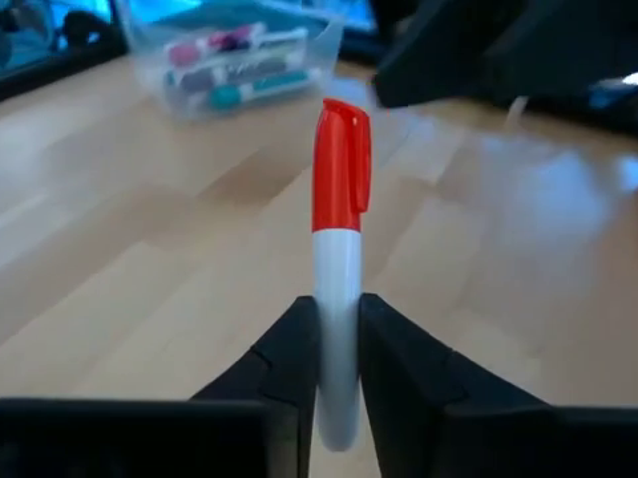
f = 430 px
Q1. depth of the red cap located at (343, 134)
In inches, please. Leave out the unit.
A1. 4.4

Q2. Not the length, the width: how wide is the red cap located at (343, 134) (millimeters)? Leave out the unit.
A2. 14

